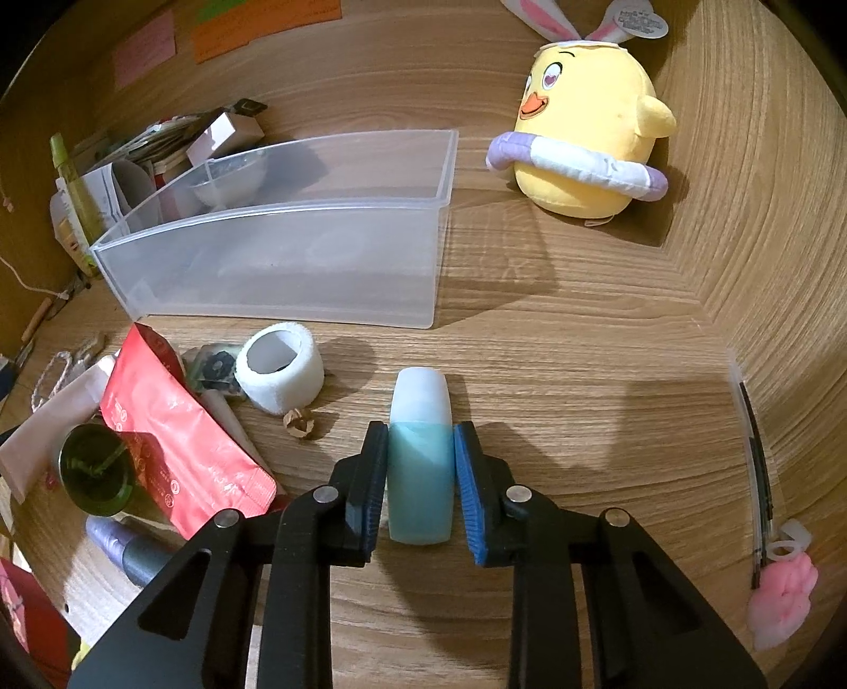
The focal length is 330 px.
bigger irl: the white tape roll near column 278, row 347 or the white cap near column 422, row 398?
the white tape roll
Which way across the photo must the white tape roll be dragged so that it reaches the white cap near column 422, row 398? Answer right or left.
right
To get the yellow chick plush onto the white tape roll, is the required image direction down or up?
down
